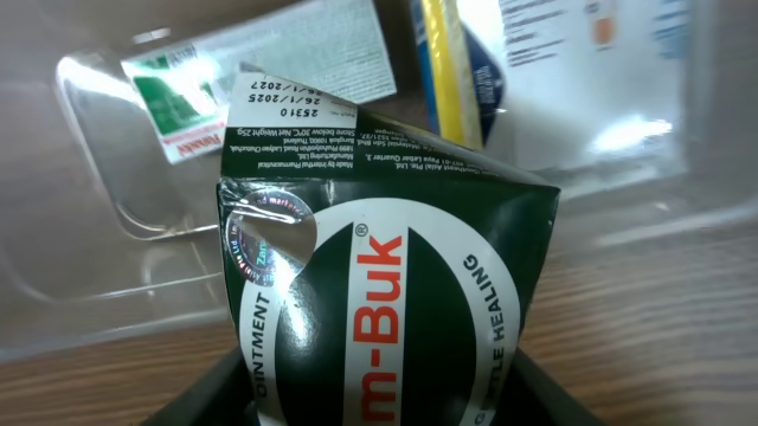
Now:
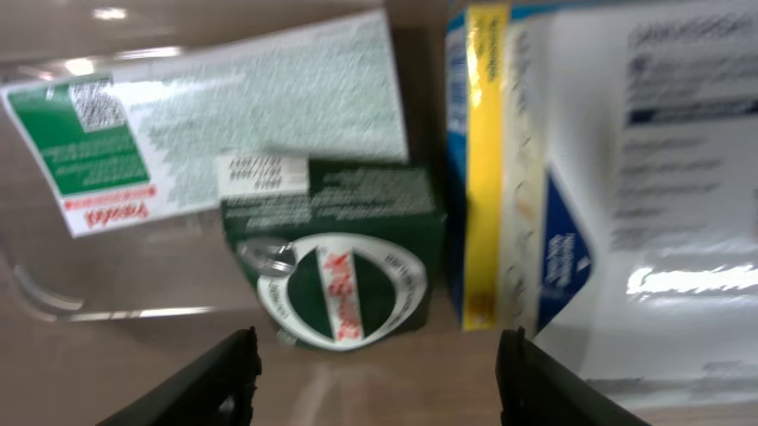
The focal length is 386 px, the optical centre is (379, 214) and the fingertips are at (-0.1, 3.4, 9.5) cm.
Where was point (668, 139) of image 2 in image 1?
out of view
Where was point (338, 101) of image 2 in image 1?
[342, 44]
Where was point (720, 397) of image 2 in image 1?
[623, 176]
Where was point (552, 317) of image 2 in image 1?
[490, 129]
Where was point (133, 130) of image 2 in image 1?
[209, 81]
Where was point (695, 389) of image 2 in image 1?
[600, 171]
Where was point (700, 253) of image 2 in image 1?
[565, 58]
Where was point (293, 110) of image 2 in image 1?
[313, 55]
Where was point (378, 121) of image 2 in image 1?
[371, 55]
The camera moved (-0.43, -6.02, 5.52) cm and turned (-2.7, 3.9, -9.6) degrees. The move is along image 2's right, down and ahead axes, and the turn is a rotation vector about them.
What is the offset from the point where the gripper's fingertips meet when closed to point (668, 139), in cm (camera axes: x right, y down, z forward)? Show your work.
Same point in image 1: out of view, so can't triangulate
Depth ≈ 7.5 cm
Right of the camera = (x - centre x) × depth / focal length = (668 - 379) × 7.5 / 386 = 5.6 cm
Down from the camera = (y - centre y) × depth / focal length = (139 - 214) × 7.5 / 386 = -1.5 cm
Offset = (right, down, depth) - fingertips = (5.6, -1.5, 7.5) - (-0.1, 3.4, 9.5) = (5.7, -4.9, -2.0) cm
Would the fingertips close on that exact spot? no
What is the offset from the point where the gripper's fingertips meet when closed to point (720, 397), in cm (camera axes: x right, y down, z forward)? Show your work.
Same point in image 1: (623, 176)
Lens distortion: small
Without the rotation = (623, 176) rotated by (2.7, -3.9, 9.6) degrees = (593, 197)
Shift in y = 197 - 397 = -200 px
Pixels from centre = 197 - 214 = -17 px
Depth = (focal length × move down - pixels from centre × move ahead) / shift = (386 × (-6.02) - (-17) × 5.52) / (-200) = (-2323.72 - (-93.84)) / (-200) = -2229.88 / (-200) = 11.1 cm
Right of the camera = (x - centre x) × depth / focal length = (720 - 379) × 11.1 / 386 = 9.8 cm
Down from the camera = (y - centre y) × depth / focal length = (397 - 214) × 11.1 / 386 = 5.3 cm
Offset = (right, down, depth) - fingertips = (9.8, 5.3, 11.1) - (-0.1, 3.4, 9.5) = (9.9, 1.9, 1.6) cm
Would the fingertips close on that exact spot? no
